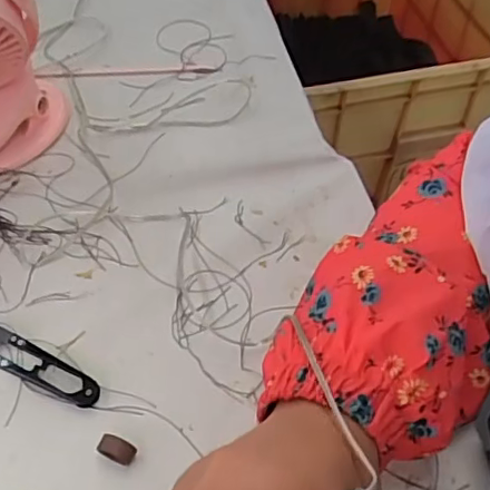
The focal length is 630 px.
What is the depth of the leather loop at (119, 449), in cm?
34.7
